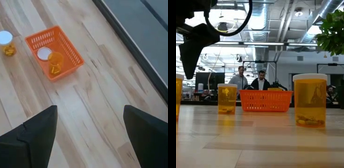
forward gap from fingertips along the gripper's axis to the orange basket at (66, 46): 38.6 cm.
L/R offset from the gripper to the orange basket at (66, 46): Left 4.3 cm.
